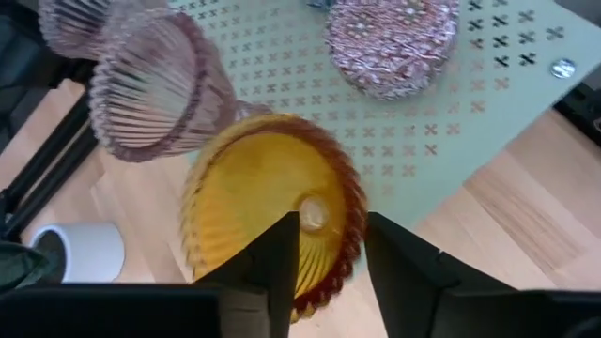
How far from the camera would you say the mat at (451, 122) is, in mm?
162 mm
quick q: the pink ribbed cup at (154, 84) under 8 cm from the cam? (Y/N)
N
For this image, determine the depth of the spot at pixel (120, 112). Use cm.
14.1 cm
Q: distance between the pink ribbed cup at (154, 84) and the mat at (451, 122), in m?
0.151 m
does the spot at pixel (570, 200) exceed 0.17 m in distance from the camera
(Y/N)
Y
